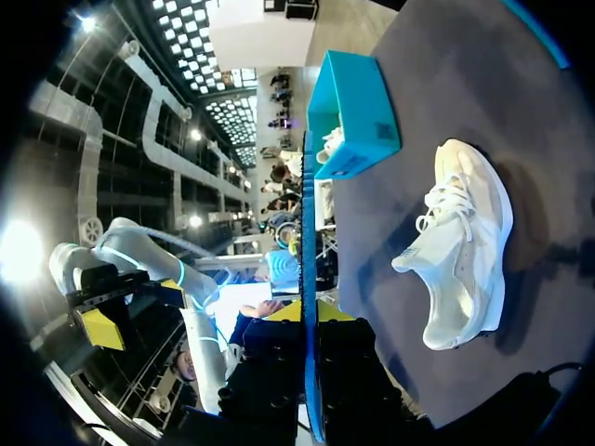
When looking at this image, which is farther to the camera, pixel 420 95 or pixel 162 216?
pixel 162 216

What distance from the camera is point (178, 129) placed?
199.99 inches

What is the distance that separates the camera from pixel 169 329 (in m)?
4.059

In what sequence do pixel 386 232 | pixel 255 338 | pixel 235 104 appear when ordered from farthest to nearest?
pixel 235 104 → pixel 386 232 → pixel 255 338

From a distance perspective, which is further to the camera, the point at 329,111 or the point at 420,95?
the point at 329,111

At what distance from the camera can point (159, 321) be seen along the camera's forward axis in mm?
3742

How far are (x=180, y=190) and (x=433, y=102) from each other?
23.831 ft

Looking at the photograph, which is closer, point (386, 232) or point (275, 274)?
point (386, 232)

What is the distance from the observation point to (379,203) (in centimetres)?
52.5

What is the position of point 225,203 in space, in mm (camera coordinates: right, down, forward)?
(-3313, -993, 7083)

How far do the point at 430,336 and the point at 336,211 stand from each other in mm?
800

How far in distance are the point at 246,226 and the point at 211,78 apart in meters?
5.880

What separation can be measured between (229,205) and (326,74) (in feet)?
24.297

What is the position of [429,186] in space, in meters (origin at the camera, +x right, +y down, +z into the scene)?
(0.228, -0.081, 0.322)

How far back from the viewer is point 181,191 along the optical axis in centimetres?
573.4

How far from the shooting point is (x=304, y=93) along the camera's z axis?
462.9 cm

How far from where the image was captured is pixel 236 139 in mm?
6871

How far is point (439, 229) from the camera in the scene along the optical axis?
6.99 inches

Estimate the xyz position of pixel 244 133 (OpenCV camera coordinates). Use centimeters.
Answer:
(-259.2, -376.6, 678.8)

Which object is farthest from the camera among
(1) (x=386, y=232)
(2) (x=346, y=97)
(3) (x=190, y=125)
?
(3) (x=190, y=125)

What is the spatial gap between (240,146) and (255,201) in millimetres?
2327

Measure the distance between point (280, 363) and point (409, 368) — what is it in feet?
1.681

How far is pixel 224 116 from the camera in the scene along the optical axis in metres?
6.292
